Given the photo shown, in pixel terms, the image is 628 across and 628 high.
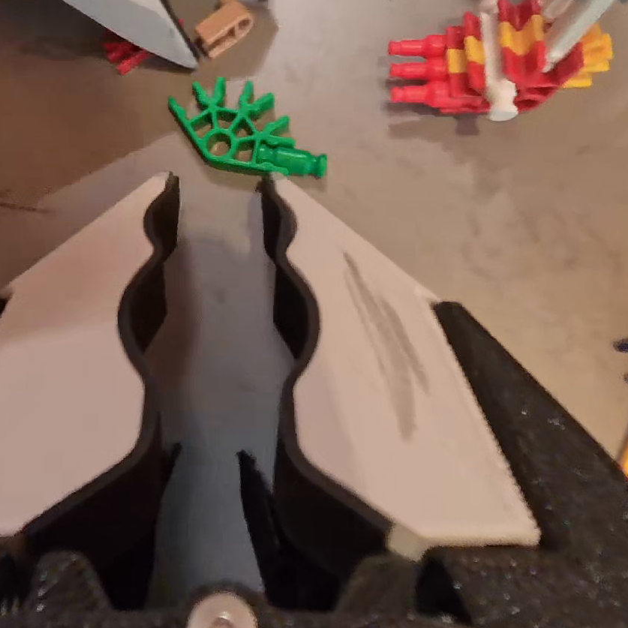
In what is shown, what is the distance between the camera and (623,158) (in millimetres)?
157

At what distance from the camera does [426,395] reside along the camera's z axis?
84mm

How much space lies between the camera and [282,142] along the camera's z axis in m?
0.152

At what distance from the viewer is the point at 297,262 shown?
4.09 inches

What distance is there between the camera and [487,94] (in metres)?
0.141

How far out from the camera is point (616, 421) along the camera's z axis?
151mm

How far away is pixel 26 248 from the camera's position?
151mm

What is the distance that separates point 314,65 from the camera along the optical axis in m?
0.158

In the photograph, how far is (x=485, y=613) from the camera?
0.063 meters
